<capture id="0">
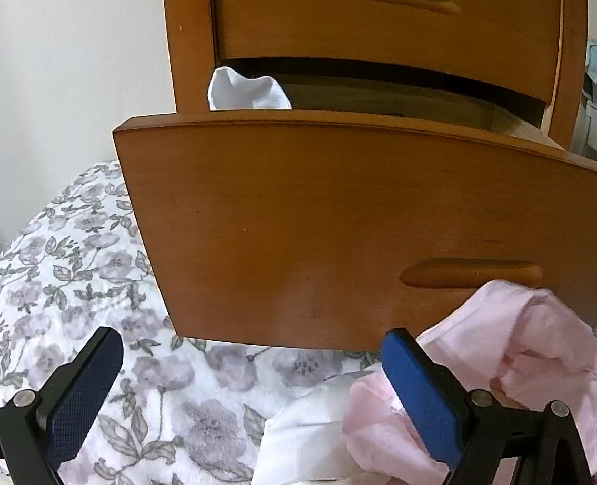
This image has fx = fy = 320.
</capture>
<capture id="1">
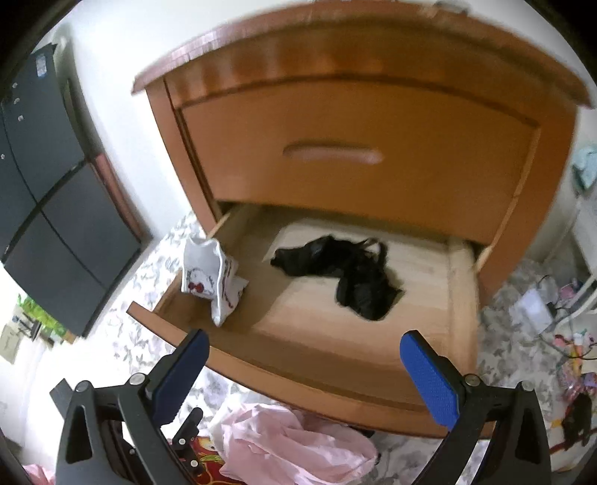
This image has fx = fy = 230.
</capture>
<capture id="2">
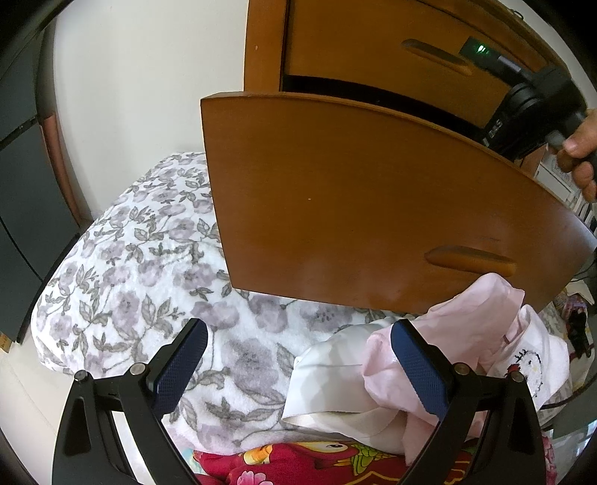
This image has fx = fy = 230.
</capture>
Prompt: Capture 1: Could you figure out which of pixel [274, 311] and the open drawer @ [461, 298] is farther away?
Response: Pixel [274, 311].

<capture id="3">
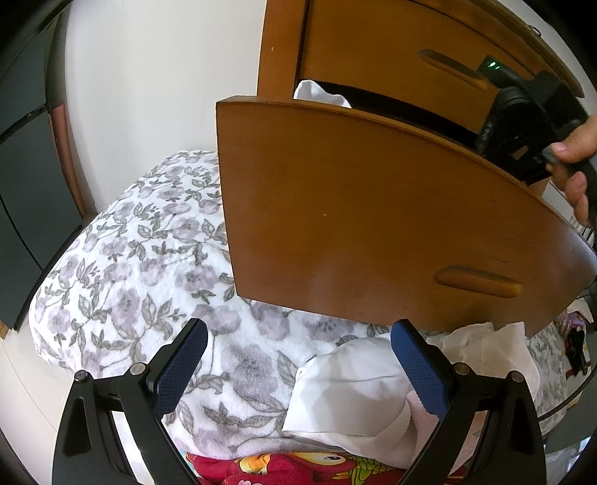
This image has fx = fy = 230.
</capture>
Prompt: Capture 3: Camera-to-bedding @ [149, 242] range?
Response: Approx. 14.3 in.

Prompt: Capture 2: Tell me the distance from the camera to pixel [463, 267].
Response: Approx. 5.2 in.

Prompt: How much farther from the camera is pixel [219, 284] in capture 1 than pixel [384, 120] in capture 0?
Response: 5.7 in.

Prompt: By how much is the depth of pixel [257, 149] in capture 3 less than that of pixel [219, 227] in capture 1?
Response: 9.1 in.

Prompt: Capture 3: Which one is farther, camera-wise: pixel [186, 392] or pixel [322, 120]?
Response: Pixel [186, 392].

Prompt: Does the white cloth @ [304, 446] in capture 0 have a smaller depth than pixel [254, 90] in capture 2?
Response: Yes.

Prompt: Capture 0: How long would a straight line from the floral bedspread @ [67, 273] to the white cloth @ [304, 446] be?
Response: Approx. 16.8 in.

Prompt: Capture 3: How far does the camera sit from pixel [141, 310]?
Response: Approx. 10.8 in.

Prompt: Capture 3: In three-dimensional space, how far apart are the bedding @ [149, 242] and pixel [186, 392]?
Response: Approx. 11.0 in.

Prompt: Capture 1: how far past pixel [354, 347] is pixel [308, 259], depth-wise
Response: Approx. 1.5 in.

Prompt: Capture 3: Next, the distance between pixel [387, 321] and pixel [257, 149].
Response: Approx. 6.2 in.

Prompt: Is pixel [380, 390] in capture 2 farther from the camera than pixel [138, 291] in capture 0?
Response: No.

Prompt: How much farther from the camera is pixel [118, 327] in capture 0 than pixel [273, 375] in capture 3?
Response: 3.5 in.

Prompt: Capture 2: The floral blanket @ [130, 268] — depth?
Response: Approx. 12.8 in.

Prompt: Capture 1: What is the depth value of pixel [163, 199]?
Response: Approx. 42.0 in.

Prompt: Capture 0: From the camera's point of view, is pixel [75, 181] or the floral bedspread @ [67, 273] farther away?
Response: Pixel [75, 181].

